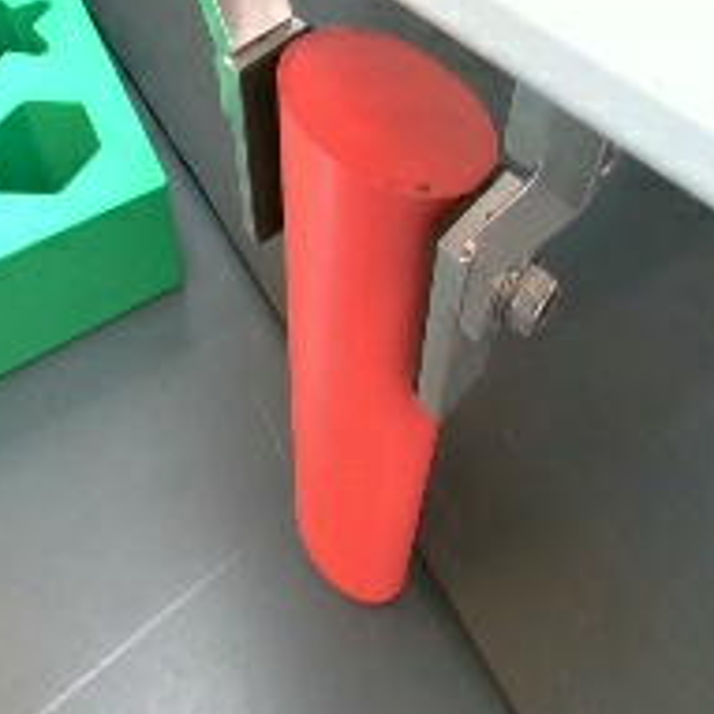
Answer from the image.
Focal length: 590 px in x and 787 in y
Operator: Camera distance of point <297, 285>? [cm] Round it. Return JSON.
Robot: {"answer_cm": 14}
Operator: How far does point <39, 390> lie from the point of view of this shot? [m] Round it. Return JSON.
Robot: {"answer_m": 0.26}
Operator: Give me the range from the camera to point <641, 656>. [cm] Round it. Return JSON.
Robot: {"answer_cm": 19}
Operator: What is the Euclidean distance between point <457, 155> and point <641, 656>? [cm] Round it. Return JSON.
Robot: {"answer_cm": 14}
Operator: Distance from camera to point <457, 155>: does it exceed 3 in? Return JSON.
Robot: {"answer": true}
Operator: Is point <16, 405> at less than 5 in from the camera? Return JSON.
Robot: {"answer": false}
